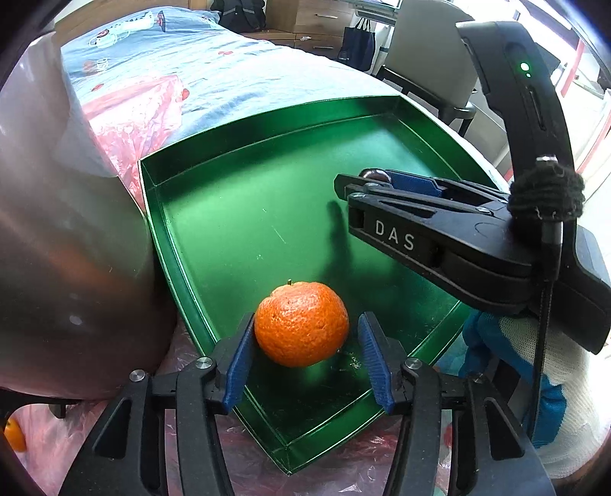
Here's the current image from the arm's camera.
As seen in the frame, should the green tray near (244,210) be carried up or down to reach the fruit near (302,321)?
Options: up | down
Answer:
down
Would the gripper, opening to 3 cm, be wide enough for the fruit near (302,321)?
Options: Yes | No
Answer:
No
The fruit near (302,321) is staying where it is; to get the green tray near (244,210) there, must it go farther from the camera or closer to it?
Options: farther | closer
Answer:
closer
